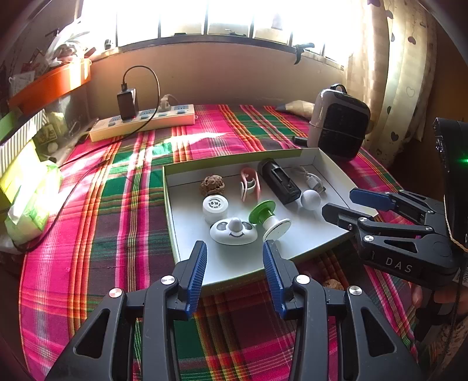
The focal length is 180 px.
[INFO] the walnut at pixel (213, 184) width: 1.1in
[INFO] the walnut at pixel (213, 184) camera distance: 7.8in
